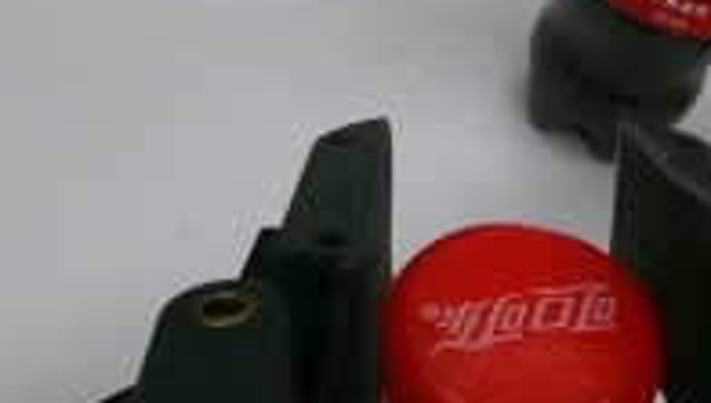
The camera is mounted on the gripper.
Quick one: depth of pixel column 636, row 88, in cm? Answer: approx. 24.5 centimetres
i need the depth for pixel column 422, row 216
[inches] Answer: approx. 9.7 inches
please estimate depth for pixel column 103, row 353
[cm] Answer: approx. 21.3 centimetres
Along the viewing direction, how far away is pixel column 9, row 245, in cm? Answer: approx. 22.6 centimetres
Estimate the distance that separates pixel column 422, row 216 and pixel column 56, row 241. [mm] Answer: approx. 105 millimetres
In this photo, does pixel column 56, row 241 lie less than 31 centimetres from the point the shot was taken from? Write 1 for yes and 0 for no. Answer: 1
